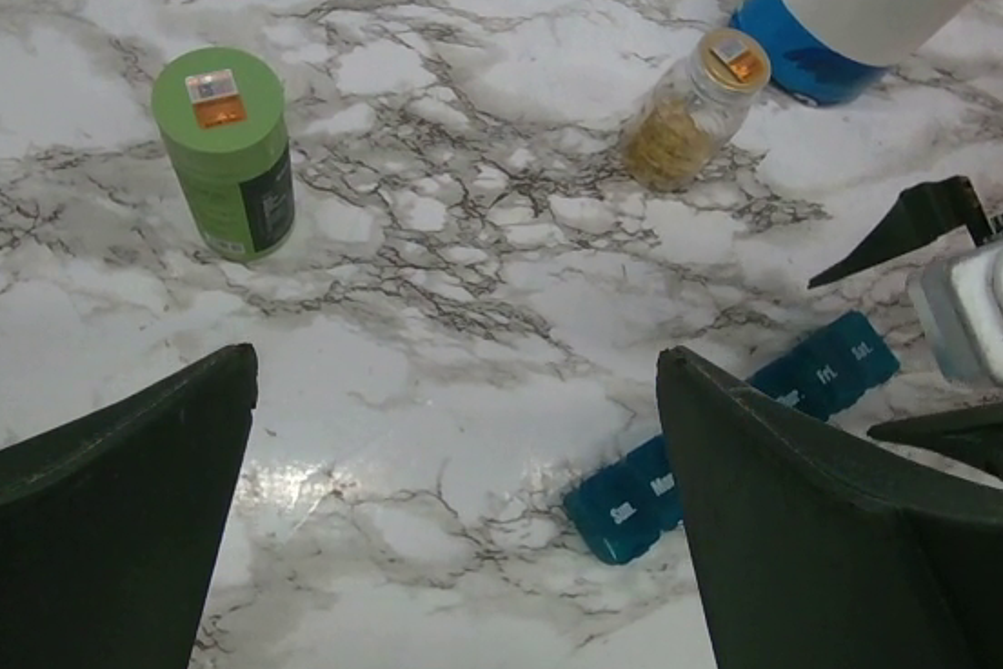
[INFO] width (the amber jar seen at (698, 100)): 5 centimetres
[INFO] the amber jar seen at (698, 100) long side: 10 centimetres
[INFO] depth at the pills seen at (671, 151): 39 centimetres
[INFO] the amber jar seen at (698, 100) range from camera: 36 centimetres
